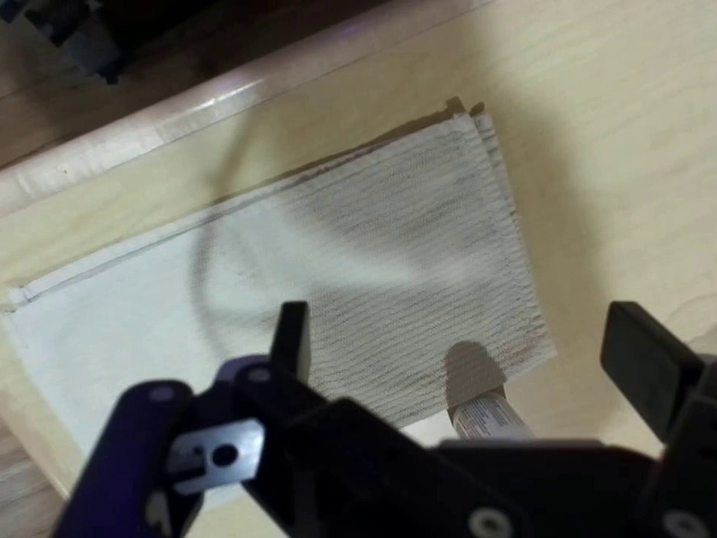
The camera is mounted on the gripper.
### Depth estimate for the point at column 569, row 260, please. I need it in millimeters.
438 mm

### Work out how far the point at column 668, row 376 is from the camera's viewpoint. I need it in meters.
0.129 m

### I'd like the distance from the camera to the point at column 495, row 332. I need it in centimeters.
43.7 cm

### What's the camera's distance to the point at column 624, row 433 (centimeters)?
49.8 cm

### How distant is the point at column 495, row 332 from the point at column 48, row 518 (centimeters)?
131.9 cm

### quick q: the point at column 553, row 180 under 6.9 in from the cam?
no

